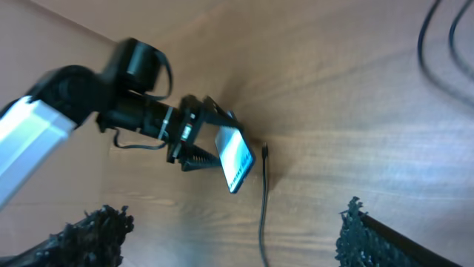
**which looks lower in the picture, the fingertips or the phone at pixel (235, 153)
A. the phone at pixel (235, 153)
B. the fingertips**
B

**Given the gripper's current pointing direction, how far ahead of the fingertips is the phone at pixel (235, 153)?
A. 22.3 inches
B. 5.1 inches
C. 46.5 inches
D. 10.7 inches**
D

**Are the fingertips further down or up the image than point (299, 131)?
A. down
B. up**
A

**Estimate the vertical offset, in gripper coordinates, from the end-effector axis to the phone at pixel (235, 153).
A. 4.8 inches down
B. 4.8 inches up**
A

